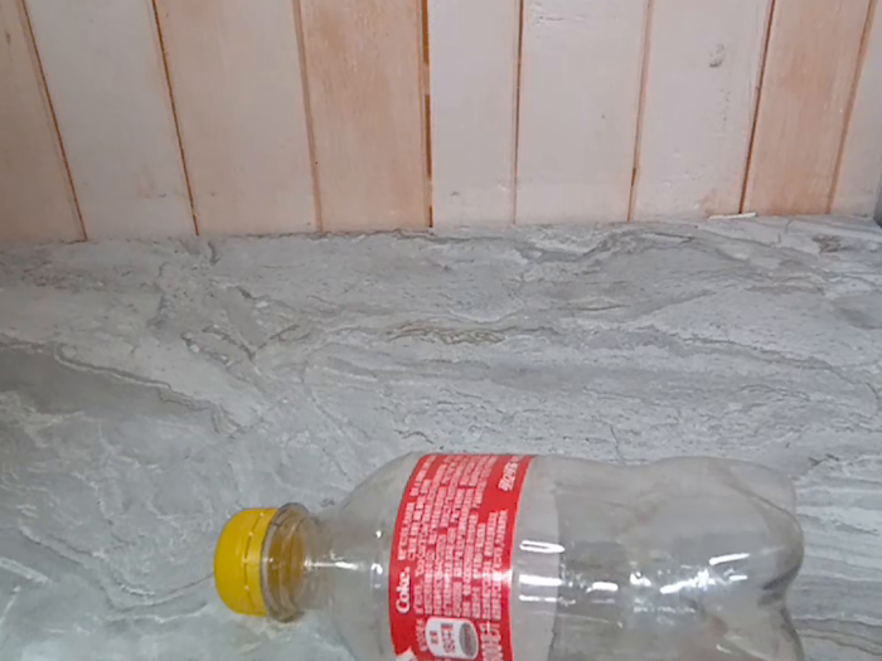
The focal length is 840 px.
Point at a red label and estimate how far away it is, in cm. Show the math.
Position in the image: (454, 542)
Opposite edges: (390, 574), (510, 578)
Apparent size = √((510 - 390)² + (578 - 574)²) = 120 px
Actual size ≈ 3.1 cm
Depth = focal length × actual size / apparent size = 840 × 3.1 / 120 = 21.7 cm
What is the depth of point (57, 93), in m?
0.454
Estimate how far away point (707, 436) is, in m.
0.330
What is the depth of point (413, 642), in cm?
21.5
